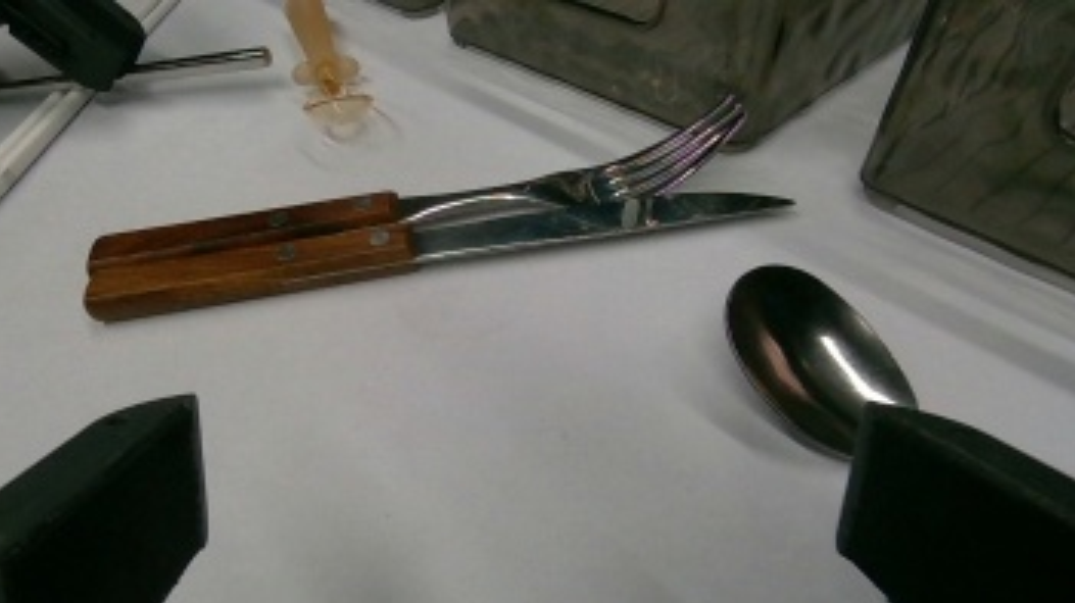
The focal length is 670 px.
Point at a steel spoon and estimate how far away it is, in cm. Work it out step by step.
Location: (816, 353)
Opposite edges: (762, 396), (859, 316)
Size in pixels = √((859 - 762)² + (396 - 316)²) = 126 px
True size ≈ 2.8 cm
Distance = focal length × true size / size in pixels = 670 × 2.8 / 126 = 14.9 cm
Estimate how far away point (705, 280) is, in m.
0.17
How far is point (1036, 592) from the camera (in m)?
0.06
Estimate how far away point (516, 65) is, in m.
0.27
